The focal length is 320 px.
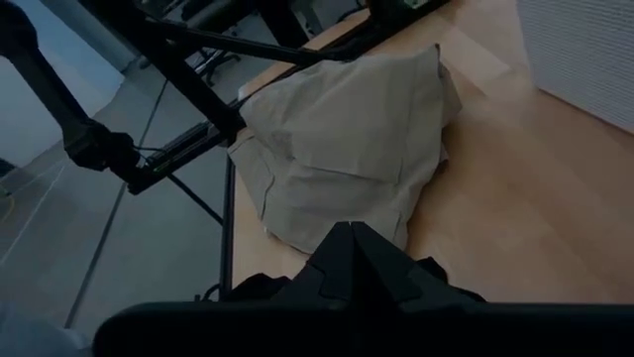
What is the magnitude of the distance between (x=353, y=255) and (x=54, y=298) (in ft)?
9.972

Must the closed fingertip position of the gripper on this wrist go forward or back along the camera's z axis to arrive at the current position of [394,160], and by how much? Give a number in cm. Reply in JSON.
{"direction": "forward", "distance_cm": 20.3}

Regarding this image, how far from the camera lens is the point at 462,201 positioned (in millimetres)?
313

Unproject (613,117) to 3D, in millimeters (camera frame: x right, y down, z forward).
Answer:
(253, -55, 273)

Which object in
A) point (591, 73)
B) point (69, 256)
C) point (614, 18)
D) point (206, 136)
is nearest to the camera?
point (614, 18)

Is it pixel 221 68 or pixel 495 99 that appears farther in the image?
pixel 221 68

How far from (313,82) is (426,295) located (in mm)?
315

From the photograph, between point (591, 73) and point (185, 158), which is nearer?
point (591, 73)

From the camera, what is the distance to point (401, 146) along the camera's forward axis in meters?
0.313

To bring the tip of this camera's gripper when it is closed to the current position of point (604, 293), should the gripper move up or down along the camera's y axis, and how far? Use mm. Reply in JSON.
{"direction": "down", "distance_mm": 59}

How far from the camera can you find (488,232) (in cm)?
28.4

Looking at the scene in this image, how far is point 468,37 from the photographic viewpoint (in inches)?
17.97

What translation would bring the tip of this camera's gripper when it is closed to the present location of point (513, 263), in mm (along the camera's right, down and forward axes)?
(147, 48, 150)

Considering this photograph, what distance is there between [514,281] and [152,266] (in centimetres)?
209.2

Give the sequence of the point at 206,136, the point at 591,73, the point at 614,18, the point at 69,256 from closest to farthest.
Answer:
the point at 614,18 → the point at 591,73 → the point at 206,136 → the point at 69,256

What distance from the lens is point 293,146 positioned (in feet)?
1.086

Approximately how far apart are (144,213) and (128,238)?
20.6 centimetres

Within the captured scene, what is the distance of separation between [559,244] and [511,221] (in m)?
0.038

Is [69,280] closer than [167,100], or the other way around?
[69,280]

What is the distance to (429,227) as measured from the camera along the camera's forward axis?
0.315 meters

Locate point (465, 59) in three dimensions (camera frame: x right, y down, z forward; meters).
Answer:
(0.196, -0.163, 0.431)

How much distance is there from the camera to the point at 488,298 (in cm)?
25.4

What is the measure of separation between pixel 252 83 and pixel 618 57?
635 mm

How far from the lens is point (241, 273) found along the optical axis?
0.407 metres

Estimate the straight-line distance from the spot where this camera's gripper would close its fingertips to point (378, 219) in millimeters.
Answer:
206

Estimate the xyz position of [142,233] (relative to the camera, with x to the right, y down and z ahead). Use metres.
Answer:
(-1.236, 0.366, 2.225)

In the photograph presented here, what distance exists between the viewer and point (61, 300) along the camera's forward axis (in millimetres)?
2215
